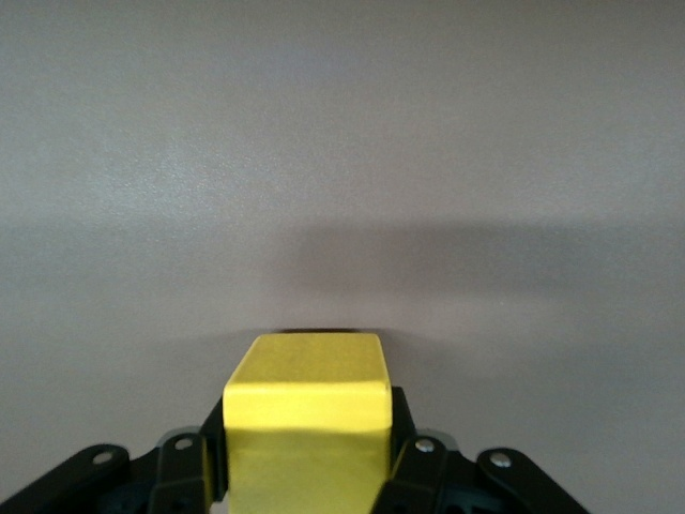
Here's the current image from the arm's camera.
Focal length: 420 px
1. Is the yellow block near [305, 423] in excess of 6 centimetres from the lens?
Yes
2. Camera distance of point [228, 287], in centimetres?
Around 17.3 centimetres
3. Depth of point [278, 256] from the viewer, in centimetres?
Around 17.1 centimetres
4. Does point [669, 436] lie beyond 7.2 centimetres of the camera?
Yes
